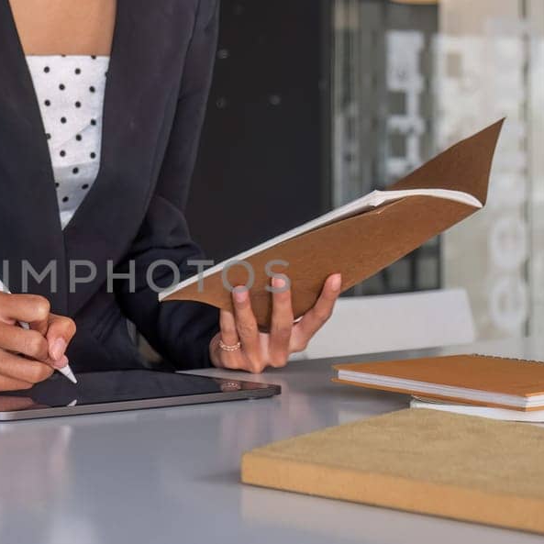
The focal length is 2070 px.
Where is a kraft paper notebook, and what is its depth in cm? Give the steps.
Pixel: (359, 230)
Opposite edges: (159, 298), (494, 160)
Size in pixels = √((494 - 159)² + (298 - 160)²) = 362 px
Real size ≈ 22.7 cm
Distance = focal length · real size / size in pixels = 2070 · 22.7 / 362 = 129.8 cm
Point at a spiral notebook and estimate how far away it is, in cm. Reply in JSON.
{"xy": [502, 382], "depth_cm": 123.0}
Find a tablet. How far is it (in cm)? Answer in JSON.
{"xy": [81, 394], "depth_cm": 126.8}
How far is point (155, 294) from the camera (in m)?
1.66
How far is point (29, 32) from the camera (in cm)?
158.1
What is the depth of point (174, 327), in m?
1.61
